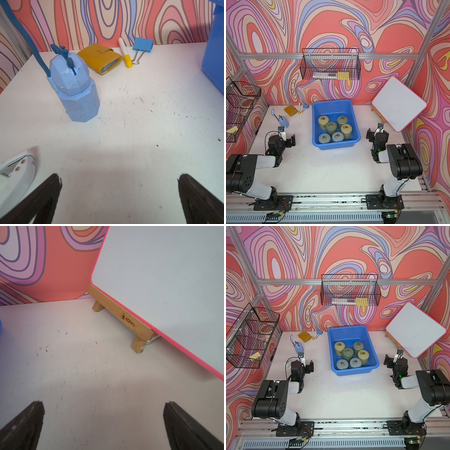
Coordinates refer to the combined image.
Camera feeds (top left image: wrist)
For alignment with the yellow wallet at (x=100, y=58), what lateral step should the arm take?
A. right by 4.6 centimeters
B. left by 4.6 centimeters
B. left by 4.6 centimeters
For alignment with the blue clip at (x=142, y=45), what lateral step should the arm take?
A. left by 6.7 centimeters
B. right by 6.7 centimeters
B. right by 6.7 centimeters
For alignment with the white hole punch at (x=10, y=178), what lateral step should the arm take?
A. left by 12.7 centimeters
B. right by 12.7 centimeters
A. left by 12.7 centimeters
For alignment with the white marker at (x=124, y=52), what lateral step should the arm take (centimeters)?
right by 1.5 centimeters
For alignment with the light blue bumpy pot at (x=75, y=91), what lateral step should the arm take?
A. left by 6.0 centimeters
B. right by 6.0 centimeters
A. left by 6.0 centimeters
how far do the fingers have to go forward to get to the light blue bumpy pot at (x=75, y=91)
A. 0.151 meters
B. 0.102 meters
B. 0.102 meters
